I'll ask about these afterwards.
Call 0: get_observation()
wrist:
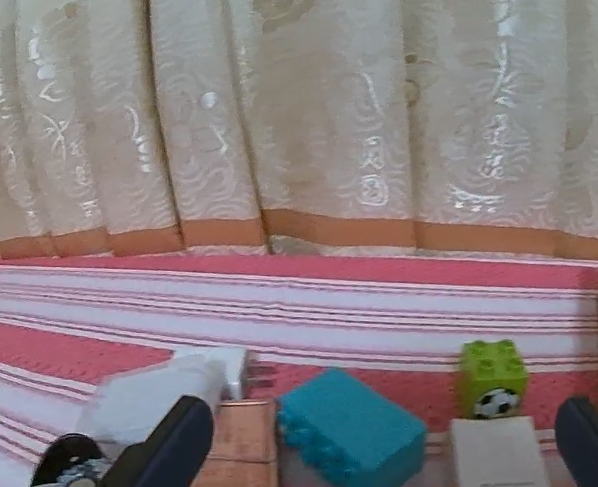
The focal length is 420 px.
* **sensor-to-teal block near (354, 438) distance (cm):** 16.5
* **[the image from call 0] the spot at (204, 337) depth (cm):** 29.9
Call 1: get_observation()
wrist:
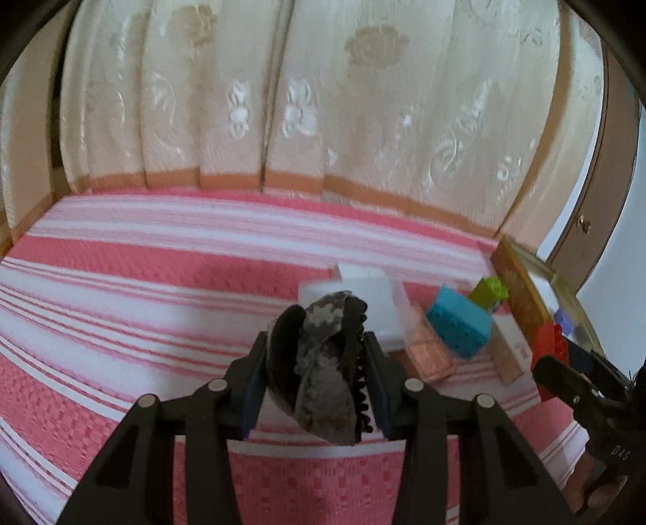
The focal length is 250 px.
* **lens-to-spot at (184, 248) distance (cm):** 22.3
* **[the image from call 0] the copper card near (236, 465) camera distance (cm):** 17.0
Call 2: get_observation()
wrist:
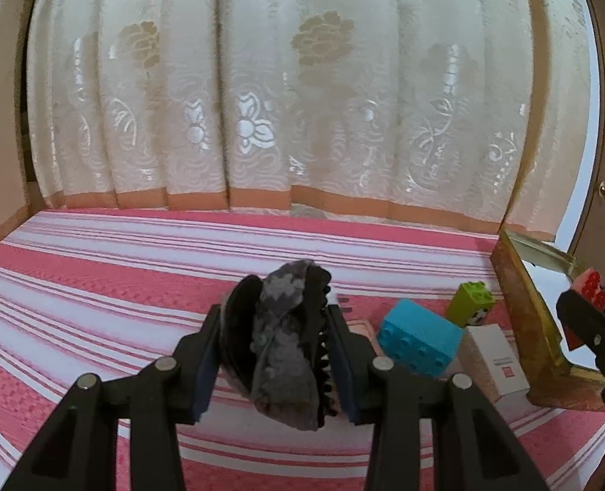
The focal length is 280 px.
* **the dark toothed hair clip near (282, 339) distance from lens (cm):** 9.5
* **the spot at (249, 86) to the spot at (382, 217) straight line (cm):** 27.5
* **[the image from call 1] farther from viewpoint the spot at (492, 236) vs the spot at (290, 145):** spot at (492, 236)
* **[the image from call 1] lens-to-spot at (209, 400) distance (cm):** 6.9
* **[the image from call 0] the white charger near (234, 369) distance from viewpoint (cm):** 23.1
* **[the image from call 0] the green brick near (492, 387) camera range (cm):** 18.4
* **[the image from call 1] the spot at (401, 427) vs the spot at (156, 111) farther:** spot at (156, 111)
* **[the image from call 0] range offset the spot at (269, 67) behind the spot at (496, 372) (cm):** 19.4
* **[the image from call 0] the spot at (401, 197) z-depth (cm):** 38.6
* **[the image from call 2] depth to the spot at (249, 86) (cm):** 28.7
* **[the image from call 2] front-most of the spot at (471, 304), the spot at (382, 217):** spot at (471, 304)
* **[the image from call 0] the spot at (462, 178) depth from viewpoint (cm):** 37.6
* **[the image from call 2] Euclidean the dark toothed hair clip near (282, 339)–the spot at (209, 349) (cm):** 2.6
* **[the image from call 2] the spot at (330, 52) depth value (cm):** 29.4
